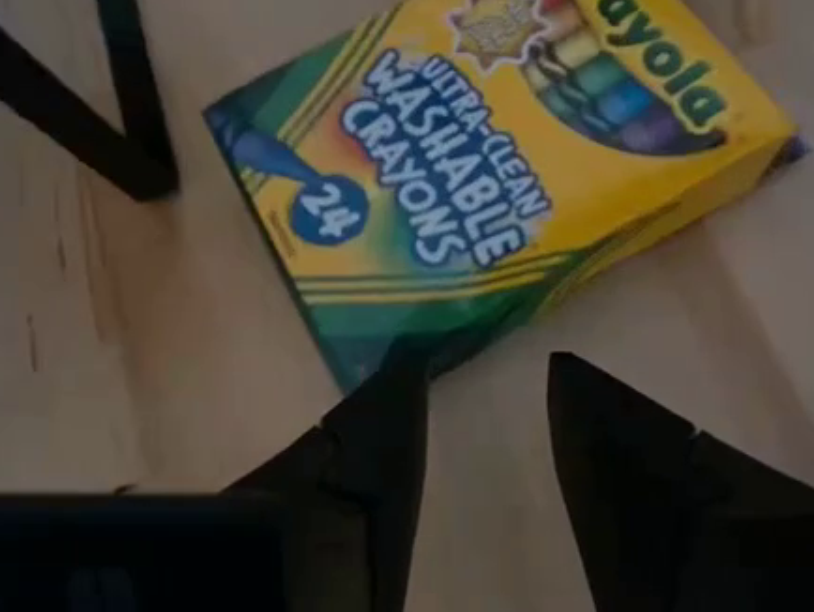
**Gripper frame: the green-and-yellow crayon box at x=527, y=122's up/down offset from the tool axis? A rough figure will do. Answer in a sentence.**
In the gripper frame, the vertical correction needed to align with the green-and-yellow crayon box at x=527, y=122 is 4 centimeters up.

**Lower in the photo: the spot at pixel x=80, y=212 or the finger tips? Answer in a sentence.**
The finger tips are lower in the photo.

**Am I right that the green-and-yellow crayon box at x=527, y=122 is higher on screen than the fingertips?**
Yes.

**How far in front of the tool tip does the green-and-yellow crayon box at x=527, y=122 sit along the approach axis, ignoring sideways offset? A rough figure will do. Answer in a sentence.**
In the gripper's forward direction, the gap from the tips to the green-and-yellow crayon box at x=527, y=122 measures 3 centimeters.

